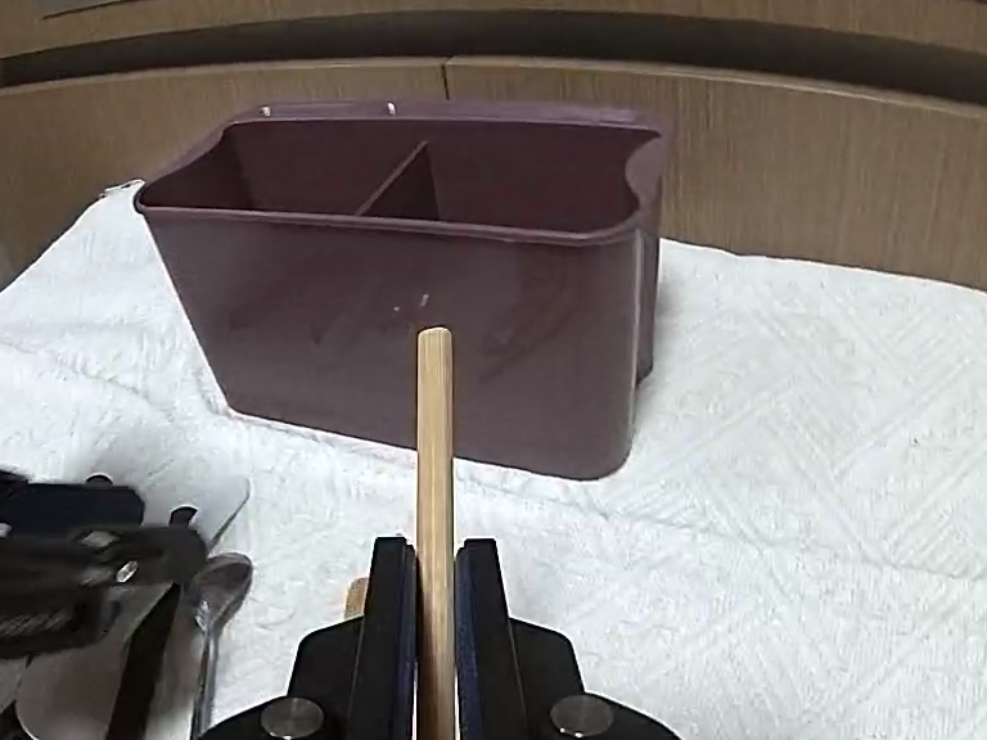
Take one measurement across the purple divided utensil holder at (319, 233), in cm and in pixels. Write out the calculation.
Actual size ≈ 13.4 cm
Edges: (381, 440), (407, 101)
Apparent size = √((407 - 381)² + (440 - 101)²) = 340 px
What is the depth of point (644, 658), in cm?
22.3
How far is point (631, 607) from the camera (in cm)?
23.8
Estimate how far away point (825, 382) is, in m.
0.295
